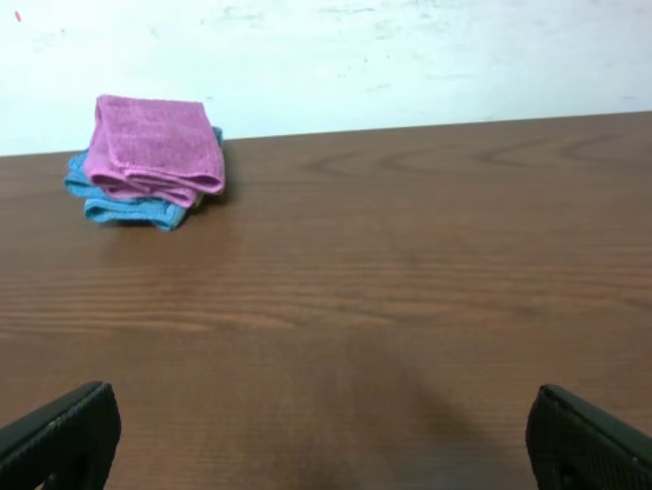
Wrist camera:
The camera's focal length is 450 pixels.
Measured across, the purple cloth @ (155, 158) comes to 12cm.
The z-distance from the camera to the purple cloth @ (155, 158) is 42cm.
